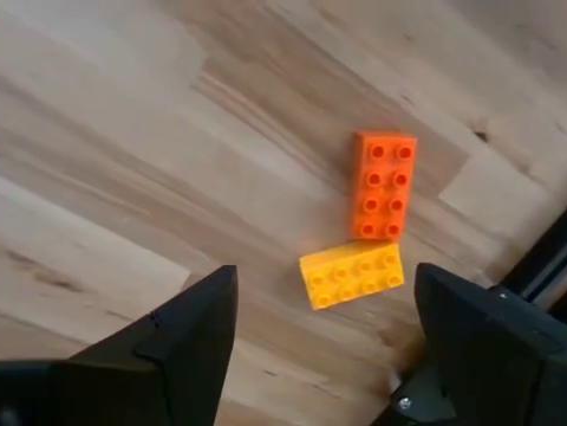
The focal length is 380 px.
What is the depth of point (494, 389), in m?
0.072
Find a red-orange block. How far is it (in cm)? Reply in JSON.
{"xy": [384, 182], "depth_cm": 22.9}
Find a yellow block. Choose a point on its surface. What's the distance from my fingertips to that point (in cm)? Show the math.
Where the fingertips would meet: at (330, 279), depth ≈ 10.9 cm
Yellow block: at (352, 272), depth ≈ 24.8 cm
Ahead = object depth − fingertip depth = 24.8 − 10.9 = 13.9 cm
Right of the fingertips ≈ 2.8 cm
Down from the fingertips ≈ 1.9 cm
Straight-line distance = √(ahead² + right² + down²) = √(13.9² + 2.8² + 1.9²) = 14.3 cm
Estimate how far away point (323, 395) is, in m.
0.313
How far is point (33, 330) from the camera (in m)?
0.265
